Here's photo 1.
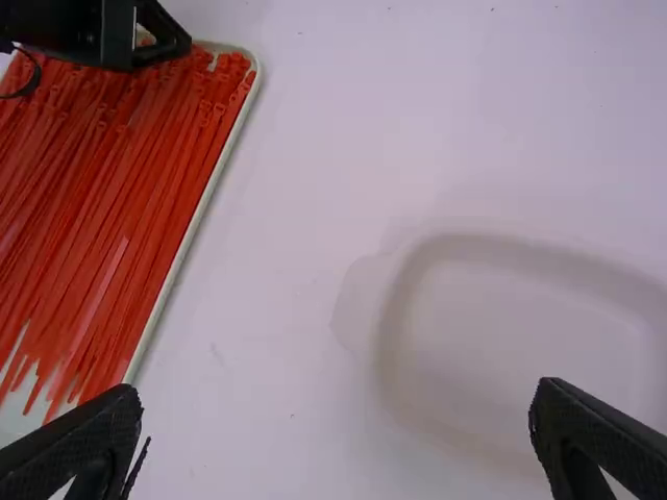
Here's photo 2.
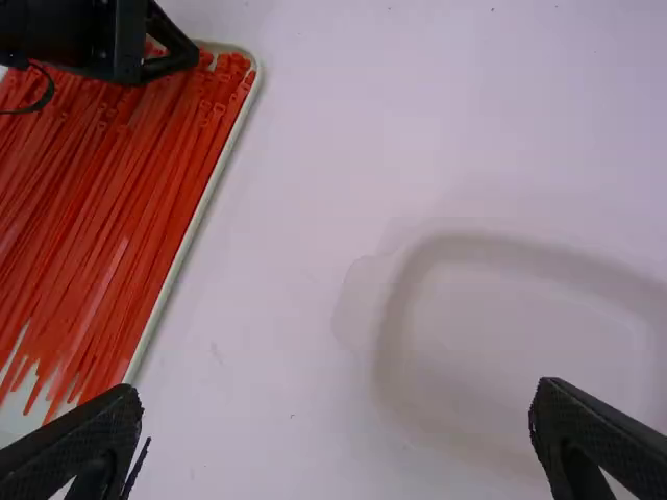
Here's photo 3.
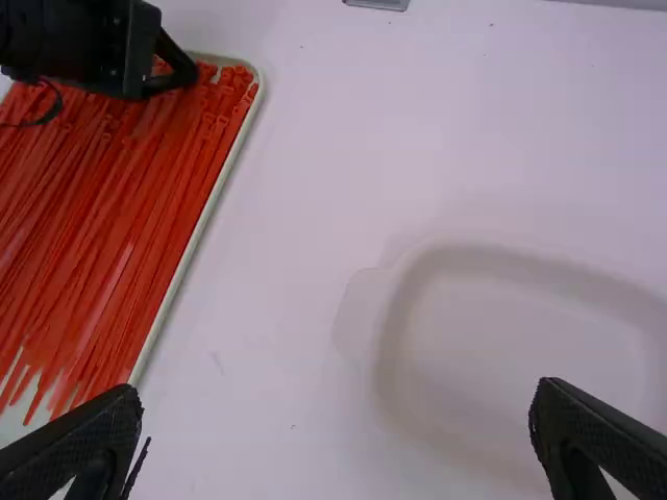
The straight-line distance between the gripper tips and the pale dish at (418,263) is one hundred eighty-six millimetres.
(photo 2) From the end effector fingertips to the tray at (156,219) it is two hundred eighty-five millimetres.
